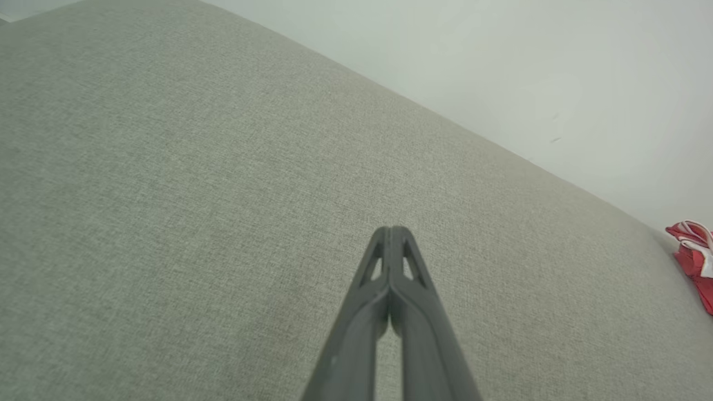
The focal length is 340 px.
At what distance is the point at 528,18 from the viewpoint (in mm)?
477

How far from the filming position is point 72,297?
151mm

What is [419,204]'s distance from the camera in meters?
0.262

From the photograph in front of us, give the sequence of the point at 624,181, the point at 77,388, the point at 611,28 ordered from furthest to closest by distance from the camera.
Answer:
1. the point at 624,181
2. the point at 611,28
3. the point at 77,388

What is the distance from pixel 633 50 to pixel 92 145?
2.196 ft

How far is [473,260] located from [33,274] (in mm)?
244

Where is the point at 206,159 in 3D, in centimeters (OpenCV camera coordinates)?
(-9.6, -2.6, 22.1)

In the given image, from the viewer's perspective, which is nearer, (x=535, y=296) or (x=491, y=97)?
(x=535, y=296)

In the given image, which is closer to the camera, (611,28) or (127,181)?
(127,181)

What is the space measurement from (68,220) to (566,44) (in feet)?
2.016

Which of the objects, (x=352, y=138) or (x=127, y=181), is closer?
(x=127, y=181)

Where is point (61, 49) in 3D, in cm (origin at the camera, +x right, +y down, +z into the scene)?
(-21.9, -11.2, 25.4)

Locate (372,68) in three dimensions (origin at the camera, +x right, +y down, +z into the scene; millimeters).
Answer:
(25, -220, 562)

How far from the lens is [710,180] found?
57.0 cm

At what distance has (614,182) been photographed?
0.612 meters

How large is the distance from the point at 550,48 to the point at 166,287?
1.910 feet

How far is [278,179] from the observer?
0.230 metres

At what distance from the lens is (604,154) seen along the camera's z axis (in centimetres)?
58.0

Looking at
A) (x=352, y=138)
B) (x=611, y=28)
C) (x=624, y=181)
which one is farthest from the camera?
(x=624, y=181)

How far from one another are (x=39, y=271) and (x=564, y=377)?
29.3 centimetres

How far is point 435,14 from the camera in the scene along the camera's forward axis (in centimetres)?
49.7

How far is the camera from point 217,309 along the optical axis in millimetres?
167

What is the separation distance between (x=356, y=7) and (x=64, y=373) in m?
0.533
